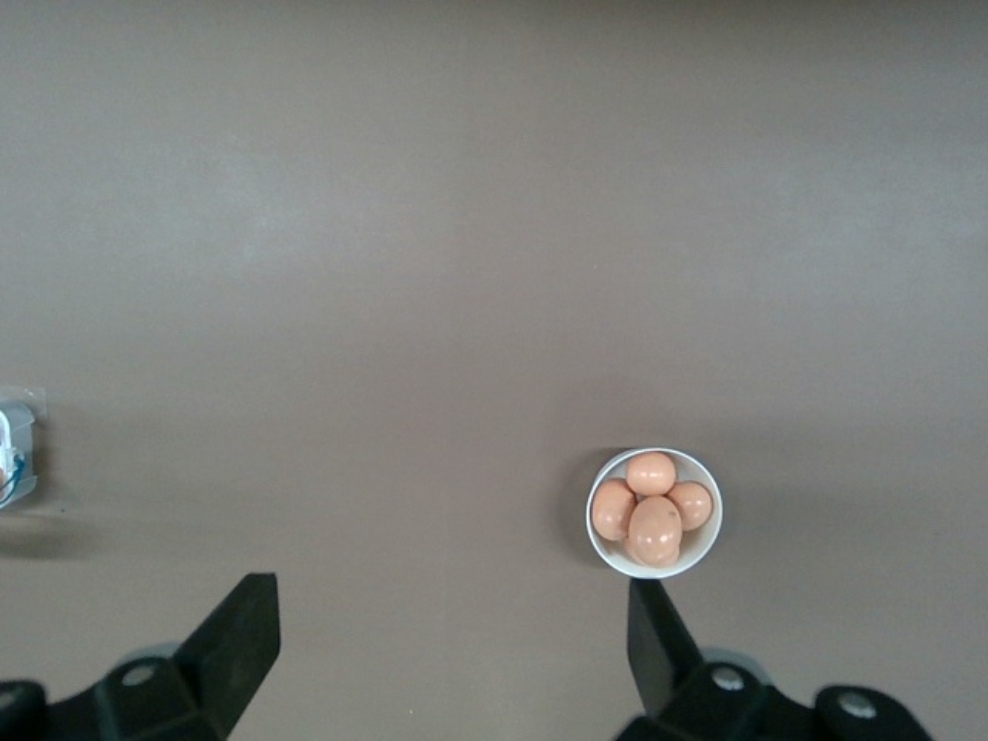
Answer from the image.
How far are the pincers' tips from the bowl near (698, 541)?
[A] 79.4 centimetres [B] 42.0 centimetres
B
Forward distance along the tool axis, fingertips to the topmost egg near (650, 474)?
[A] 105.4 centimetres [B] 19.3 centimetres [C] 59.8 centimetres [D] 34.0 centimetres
D
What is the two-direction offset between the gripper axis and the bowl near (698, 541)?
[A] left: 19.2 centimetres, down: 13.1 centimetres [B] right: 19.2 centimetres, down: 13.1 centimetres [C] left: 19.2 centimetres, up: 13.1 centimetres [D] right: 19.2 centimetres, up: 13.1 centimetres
B
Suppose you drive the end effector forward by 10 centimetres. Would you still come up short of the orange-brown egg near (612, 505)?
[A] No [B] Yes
B
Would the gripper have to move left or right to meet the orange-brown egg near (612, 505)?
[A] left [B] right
B
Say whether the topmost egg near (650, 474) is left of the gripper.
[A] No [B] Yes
A
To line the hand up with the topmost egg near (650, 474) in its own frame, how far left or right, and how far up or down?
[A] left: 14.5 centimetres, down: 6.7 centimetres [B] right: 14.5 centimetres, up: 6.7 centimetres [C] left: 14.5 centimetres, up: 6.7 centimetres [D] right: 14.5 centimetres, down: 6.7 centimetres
D
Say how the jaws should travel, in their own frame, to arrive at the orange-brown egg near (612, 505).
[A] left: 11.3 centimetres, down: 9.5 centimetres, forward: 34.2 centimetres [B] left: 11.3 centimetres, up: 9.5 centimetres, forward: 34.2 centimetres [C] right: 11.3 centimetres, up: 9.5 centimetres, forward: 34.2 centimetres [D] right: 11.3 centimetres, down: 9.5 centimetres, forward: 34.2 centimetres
D
